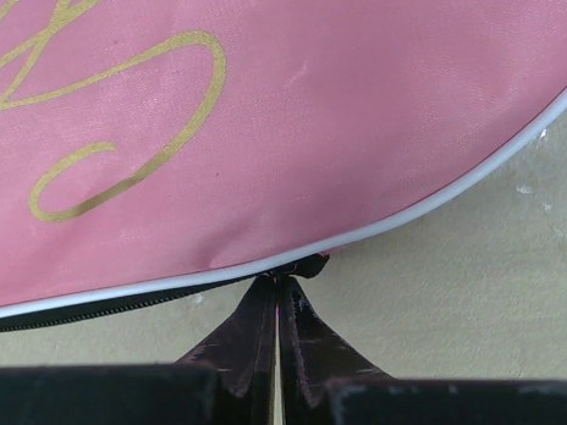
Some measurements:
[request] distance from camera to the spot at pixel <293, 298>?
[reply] 118 mm
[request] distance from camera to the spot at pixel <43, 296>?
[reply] 151 mm
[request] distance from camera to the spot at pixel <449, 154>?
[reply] 123 mm
